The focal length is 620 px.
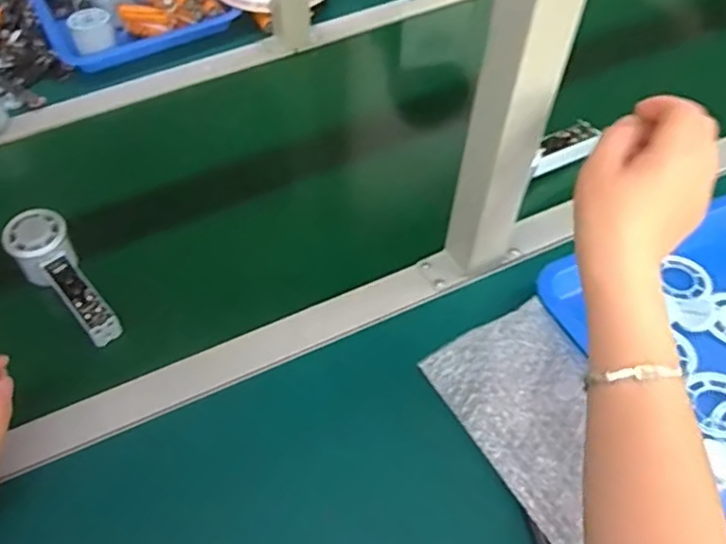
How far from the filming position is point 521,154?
50.3cm

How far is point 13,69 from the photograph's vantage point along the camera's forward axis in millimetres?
813

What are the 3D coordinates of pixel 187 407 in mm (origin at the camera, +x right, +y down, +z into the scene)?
(-153, 118, 525)

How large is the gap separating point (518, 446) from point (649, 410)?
5.37 inches

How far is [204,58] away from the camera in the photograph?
849 mm

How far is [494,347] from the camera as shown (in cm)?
53.8

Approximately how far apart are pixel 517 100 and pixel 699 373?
278 mm

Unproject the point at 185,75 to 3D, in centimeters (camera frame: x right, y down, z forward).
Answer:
(-24.4, -27.0, 84.4)

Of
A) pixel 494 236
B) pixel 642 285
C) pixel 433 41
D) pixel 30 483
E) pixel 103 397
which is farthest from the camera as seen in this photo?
pixel 433 41

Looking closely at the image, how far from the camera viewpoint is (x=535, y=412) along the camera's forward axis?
1.657 ft

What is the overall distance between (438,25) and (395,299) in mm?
594

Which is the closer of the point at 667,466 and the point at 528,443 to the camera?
the point at 667,466

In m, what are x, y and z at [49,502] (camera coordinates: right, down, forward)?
(-0.247, 0.183, 0.464)

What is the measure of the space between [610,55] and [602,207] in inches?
18.97

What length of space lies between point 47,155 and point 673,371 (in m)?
0.738

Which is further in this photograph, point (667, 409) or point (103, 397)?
point (103, 397)

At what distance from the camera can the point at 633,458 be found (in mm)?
367

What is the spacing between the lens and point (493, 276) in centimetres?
61.9

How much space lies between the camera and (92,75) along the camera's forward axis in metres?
0.812

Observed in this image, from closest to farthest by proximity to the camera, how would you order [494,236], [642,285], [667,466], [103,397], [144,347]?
[667,466], [642,285], [103,397], [494,236], [144,347]

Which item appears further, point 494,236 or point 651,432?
point 494,236

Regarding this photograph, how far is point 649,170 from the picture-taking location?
40.4 centimetres

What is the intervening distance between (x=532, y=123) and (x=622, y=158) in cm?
8.6
